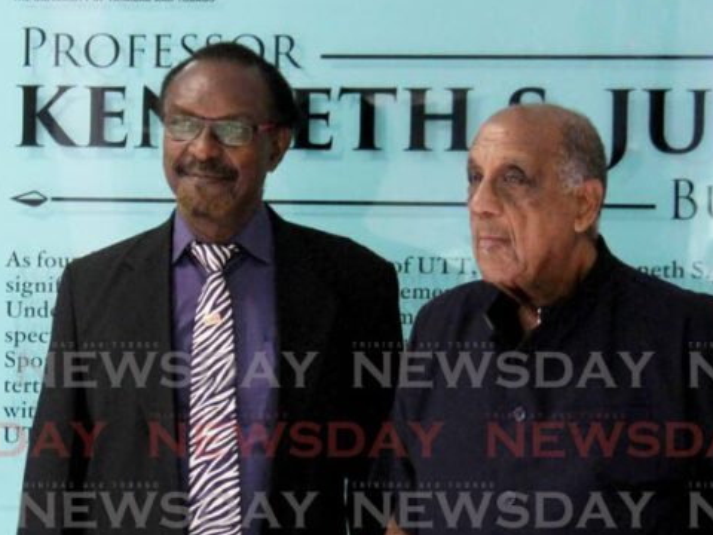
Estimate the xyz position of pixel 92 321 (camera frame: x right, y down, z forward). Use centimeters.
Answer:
(-40, 8, 236)

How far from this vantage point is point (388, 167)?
9.86 ft

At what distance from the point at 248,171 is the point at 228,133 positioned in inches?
2.6

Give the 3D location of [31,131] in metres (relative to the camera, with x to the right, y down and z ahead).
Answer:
(-0.63, -0.26, 3.00)

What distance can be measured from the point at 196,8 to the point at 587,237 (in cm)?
117

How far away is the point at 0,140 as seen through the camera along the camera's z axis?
9.83 feet

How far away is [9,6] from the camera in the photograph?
118 inches

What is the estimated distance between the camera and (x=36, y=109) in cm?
300

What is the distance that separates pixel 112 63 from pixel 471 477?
131 centimetres

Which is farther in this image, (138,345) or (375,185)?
(375,185)

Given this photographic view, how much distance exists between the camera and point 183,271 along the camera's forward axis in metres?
2.40

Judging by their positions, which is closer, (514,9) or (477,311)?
(477,311)

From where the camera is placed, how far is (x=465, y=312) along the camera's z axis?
2.20 meters

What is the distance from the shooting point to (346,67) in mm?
3001

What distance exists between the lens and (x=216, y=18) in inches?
119

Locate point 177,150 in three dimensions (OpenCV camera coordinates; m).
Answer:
(-0.27, -0.17, 2.33)

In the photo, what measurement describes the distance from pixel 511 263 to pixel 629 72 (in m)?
1.02

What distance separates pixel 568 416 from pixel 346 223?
1048 mm

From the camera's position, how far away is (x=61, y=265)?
3012mm

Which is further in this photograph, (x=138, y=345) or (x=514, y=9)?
(x=514, y=9)

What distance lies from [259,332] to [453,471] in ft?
1.37
